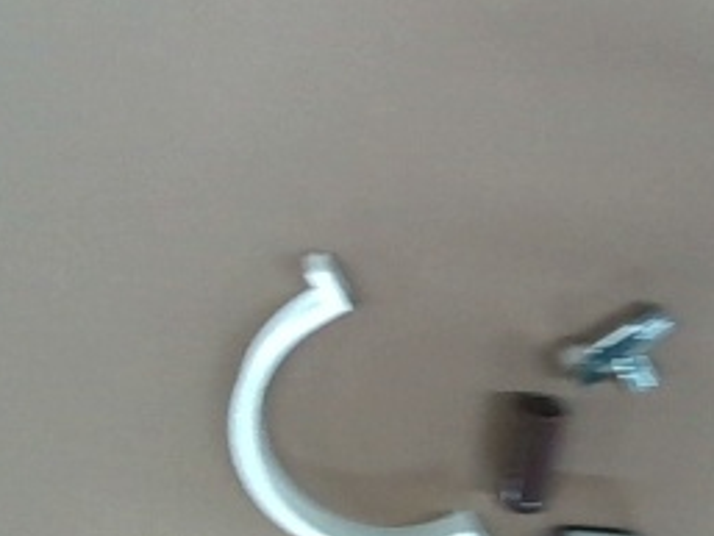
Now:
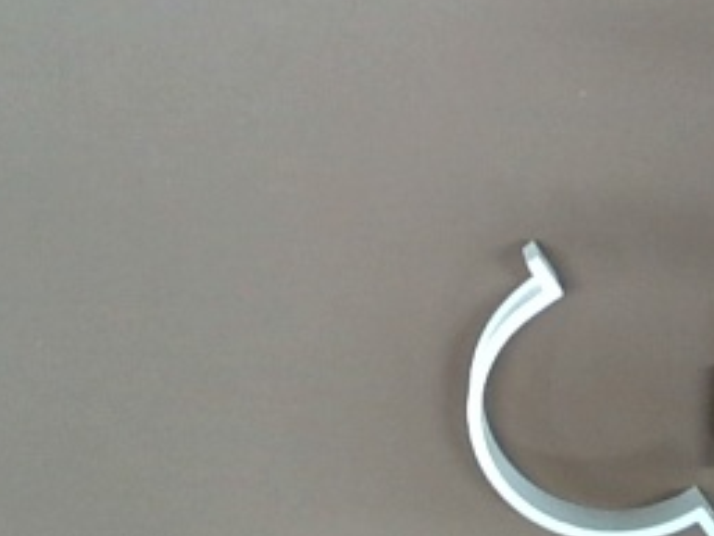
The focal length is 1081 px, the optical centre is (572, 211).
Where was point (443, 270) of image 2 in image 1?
[225, 272]
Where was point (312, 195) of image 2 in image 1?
[93, 181]
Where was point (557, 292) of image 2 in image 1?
[344, 307]
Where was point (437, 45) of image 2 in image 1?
[241, 43]
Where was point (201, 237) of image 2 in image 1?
out of view
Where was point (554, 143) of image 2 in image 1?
[353, 155]
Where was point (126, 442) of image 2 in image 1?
out of view
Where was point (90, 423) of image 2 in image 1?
out of view
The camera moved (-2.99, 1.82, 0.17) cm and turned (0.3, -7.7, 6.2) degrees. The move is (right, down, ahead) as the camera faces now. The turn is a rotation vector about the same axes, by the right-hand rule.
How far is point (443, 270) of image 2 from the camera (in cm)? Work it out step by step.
In image 1: (225, 272)
Lens distortion: small
With the camera's turn undone = (225, 272) rotated by (-0.3, 7.7, -6.2) degrees = (388, 304)
Disparity in x = 388 - 443 = -55 px
Pixels from centre = 388 - 572 = -184 px
Depth = (focal length * move right - pixels from centre * move ahead) / disparity = (1081 * (-2.99) - (-184) * 0.17) / (-55) = (-3232.19 - (-31.28)) / (-55) = -3200.91 / (-55) = 58.2 cm
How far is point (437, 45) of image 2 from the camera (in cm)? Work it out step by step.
In image 1: (241, 43)
Lens distortion: small
With the camera's turn undone = (241, 43) rotated by (-0.3, 7.7, -6.2) degrees = (379, 82)
Disparity in x = 379 - 437 = -58 px
Pixels from centre = 379 - 572 = -193 px
Depth = (focal length * move right - pixels from centre * move ahead) / disparity = (1081 * (-2.99) - (-193) * 0.17) / (-58) = (-3232.19 - (-32.81)) / (-58) = -3199.38 / (-58) = 55.2 cm
